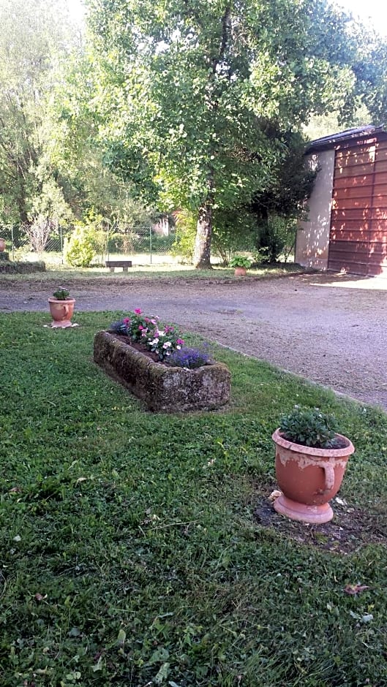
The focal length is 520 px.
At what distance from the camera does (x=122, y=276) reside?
1409 centimetres

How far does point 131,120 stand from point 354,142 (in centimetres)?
739

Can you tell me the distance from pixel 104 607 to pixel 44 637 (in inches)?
9.5

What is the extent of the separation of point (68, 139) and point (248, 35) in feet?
23.7

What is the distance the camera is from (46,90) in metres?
19.5

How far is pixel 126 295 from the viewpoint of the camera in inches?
450

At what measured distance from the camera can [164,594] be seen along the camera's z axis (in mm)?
2100

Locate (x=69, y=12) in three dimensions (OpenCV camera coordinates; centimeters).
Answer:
(-489, -1303, 2033)

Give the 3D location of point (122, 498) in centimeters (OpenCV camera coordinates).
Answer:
(-39, 84, 280)

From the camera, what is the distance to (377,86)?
14.1m

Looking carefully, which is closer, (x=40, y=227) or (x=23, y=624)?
(x=23, y=624)

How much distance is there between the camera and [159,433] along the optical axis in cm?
370

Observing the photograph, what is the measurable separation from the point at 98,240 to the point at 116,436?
54.0ft

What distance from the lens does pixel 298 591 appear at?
216cm

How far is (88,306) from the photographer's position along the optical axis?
376 inches

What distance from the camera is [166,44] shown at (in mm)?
14320

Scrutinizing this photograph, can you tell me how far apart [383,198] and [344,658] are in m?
15.7

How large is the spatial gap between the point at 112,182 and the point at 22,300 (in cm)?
1303

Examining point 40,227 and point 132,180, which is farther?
point 40,227

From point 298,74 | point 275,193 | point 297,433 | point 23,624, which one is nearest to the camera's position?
point 23,624

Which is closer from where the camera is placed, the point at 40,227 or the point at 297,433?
the point at 297,433

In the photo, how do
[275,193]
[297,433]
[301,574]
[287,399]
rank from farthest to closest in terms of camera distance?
[275,193] > [287,399] > [297,433] > [301,574]

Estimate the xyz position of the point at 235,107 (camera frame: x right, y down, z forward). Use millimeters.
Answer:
(1133, -6301, 13797)
